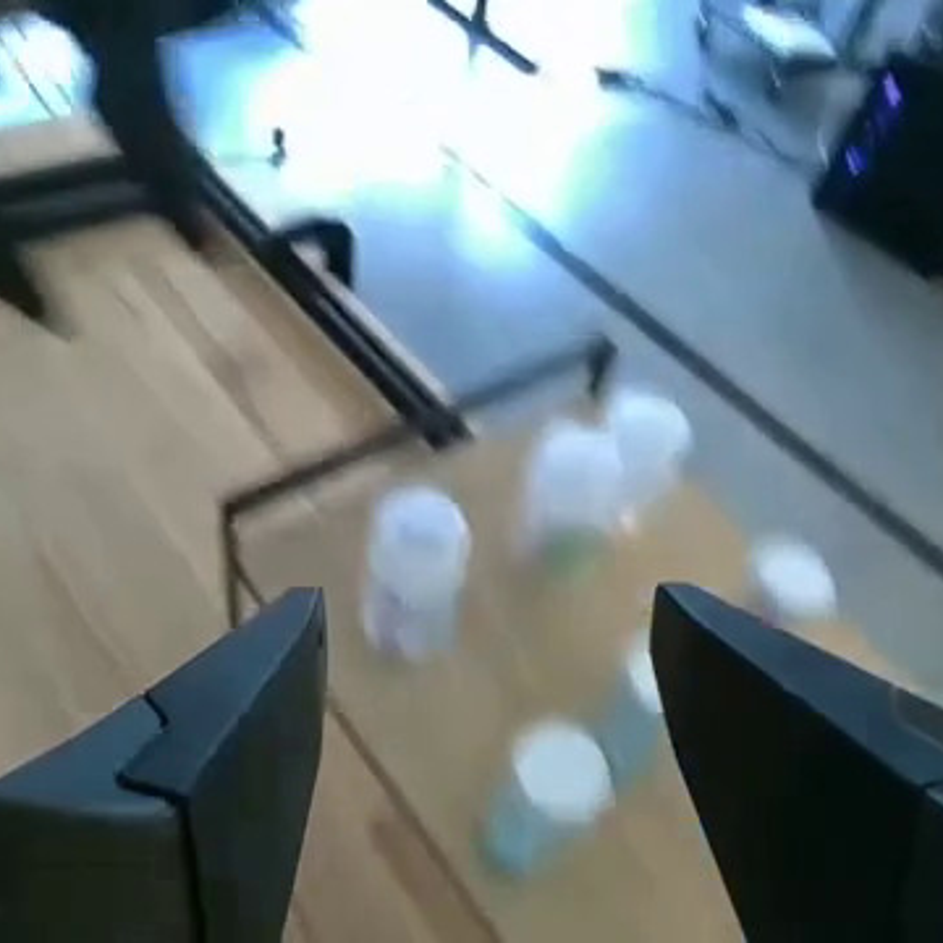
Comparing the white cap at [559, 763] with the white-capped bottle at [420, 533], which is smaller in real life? white cap
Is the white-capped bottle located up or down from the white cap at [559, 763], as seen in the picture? up
